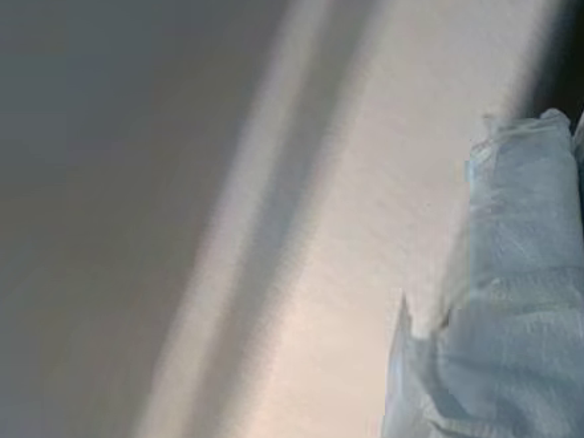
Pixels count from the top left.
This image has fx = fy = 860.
**Question:** Please tell me the depth of pixel (28, 209) as seen from the camera. No need to be exact.
**Answer:** Depth: 534 mm.

**Question:** What distance separates pixel (286, 108) from the camera? No need to be exact.
**Answer:** 520 mm.

**Question:** dist pixel (20, 436) to pixel (98, 205)? No need to be exact.
**Answer:** It's about 151 mm.

**Question:** Is the separation between pixel (205, 227) and the camera under 300 mm? Return a boolean.
**Answer:** False

